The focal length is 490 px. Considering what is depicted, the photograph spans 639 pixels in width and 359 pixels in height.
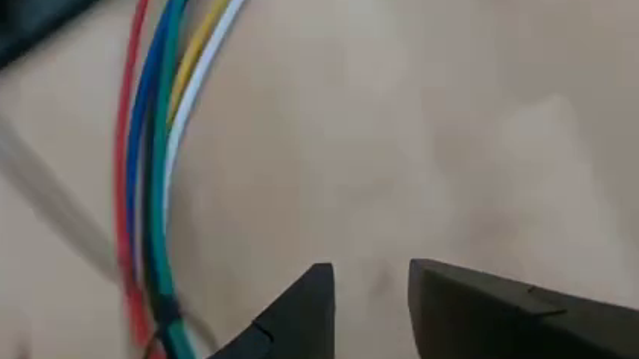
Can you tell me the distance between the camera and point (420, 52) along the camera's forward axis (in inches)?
7.31

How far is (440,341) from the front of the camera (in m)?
0.09

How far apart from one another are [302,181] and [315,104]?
0.03 meters

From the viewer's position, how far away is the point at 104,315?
192 millimetres

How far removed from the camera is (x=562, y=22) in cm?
17.2

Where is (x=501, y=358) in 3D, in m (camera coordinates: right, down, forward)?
(0.025, 0.025, 0.068)

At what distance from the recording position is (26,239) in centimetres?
21.9

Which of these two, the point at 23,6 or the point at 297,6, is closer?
the point at 297,6

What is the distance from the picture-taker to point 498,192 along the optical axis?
0.523ft

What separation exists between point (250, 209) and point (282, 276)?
29mm

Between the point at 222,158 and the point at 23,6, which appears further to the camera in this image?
the point at 23,6

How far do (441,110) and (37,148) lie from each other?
7.37 inches

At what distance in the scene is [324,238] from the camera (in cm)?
17.3

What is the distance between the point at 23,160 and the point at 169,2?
102mm

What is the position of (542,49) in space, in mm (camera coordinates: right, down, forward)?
(77, -45, 171)

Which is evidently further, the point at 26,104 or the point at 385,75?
the point at 26,104

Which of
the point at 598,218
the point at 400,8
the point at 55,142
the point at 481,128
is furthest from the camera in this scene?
the point at 55,142

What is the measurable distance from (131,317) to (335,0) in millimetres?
150

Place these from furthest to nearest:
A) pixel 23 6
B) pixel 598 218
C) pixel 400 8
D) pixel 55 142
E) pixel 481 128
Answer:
pixel 23 6 → pixel 55 142 → pixel 400 8 → pixel 481 128 → pixel 598 218

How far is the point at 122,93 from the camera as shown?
228 mm

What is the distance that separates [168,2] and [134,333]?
0.491ft

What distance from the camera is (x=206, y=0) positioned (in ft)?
0.75

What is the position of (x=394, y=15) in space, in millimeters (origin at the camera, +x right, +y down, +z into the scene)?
(30, -64, 195)
